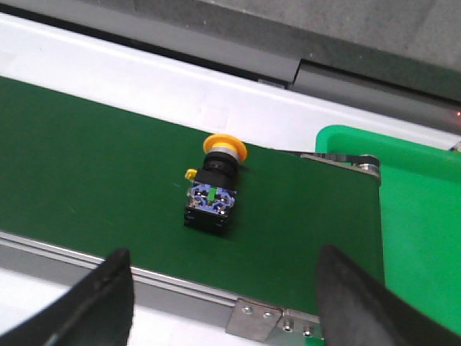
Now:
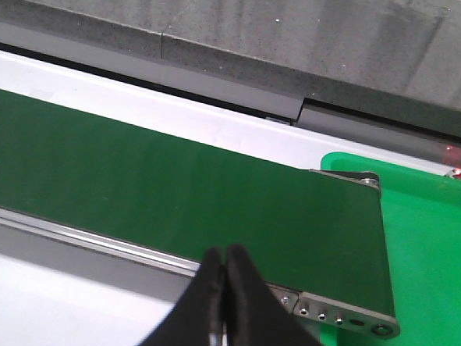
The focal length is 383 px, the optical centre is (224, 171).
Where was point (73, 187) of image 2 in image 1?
[26, 185]
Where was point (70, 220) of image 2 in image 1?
[22, 229]
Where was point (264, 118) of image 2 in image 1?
[256, 80]
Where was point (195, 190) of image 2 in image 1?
[169, 184]
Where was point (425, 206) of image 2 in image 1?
[428, 184]
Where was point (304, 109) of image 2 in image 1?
[301, 71]
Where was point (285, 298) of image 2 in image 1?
[268, 314]
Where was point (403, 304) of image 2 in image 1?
hidden
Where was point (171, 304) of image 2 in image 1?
[145, 310]
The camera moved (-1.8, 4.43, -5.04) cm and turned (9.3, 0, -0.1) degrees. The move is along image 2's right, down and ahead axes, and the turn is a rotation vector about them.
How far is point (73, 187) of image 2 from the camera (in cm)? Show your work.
Match in image 1: (26, 185)
Lens distortion: small
Without the rotation = (26, 185) rotated by (-9.3, 0, 0.1) degrees = (22, 248)
Disparity in y = 248 - 187 = 61 px
Pixels from centre = 248 - 171 = 77 px
Depth = (focal length * move down - pixels from centre * move ahead) / disparity = (383 * 4.43 - 77 * (-5.04)) / 61 = (1696.69 - (-388.08)) / 61 = 2084.77 / 61 = 34.2 cm
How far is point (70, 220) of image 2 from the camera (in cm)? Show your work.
Match in image 1: (22, 229)
Lens distortion: small
Without the rotation = (22, 229) rotated by (-9.3, 0, 0.1) degrees = (14, 294)
Disparity in y = 294 - 220 = 74 px
Pixels from centre = 294 - 171 = 123 px
Depth = (focal length * move down - pixels from centre * move ahead) / disparity = (383 * 4.43 - 123 * (-5.04)) / 74 = (1696.69 - (-619.92)) / 74 = 2316.61 / 74 = 31.3 cm
